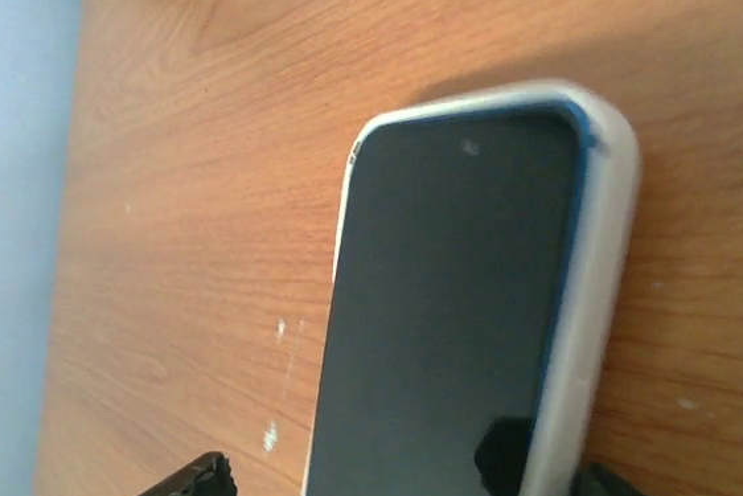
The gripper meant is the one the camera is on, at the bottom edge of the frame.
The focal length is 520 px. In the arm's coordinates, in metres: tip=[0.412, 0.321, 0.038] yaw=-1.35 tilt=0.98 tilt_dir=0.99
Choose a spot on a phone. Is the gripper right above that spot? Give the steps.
Phone: pixel (488, 199)
Going straight down, the gripper lands at: (455, 469)
Error right in the picture ~ 0.012 m
Error up in the picture ~ 0.054 m
Picture right, in the arm's axes = (cos(yaw), sin(yaw)) = (cos(-1.35), sin(-1.35)) = (0.219, -0.976)
Picture up, in the arm's axes = (-sin(yaw), cos(yaw)) = (0.976, 0.219)
Move = error right * picture right + error up * picture up = 0.012 * (0.219, -0.976) + 0.054 * (0.976, 0.219) = (0.055, 0.000) m
New position = tip + move = (0.412, 0.321) + (0.055, 0.000) = (0.467, 0.321) m
Length of the move = sqrt(0.055**2 + 0.000**2) = 0.055 m
Lined up (within 0.02 m)? 0.055 >= 0.02, so no
